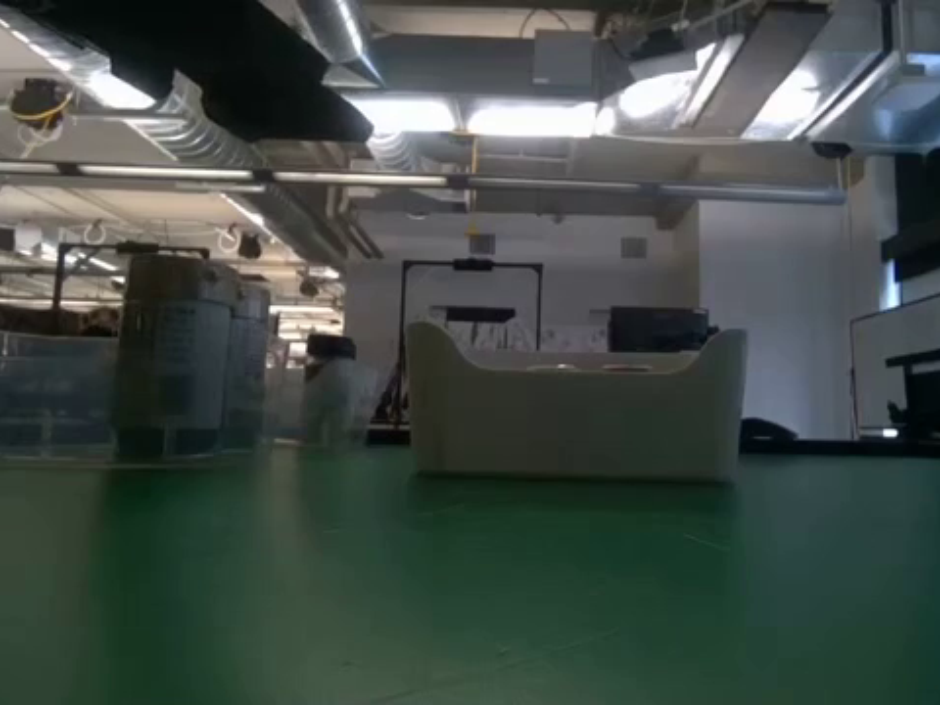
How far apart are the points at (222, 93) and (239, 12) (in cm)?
10.3
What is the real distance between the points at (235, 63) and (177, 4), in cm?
2.9
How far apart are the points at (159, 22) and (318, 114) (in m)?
0.091
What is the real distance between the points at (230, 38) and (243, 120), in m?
0.091
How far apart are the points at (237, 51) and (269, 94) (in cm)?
8.7
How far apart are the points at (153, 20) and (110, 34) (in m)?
0.015
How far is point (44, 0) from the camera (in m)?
0.208
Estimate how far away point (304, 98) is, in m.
0.320
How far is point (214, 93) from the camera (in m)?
0.328
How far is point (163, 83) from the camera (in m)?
0.307
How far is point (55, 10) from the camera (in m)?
0.214
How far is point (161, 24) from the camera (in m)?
0.232
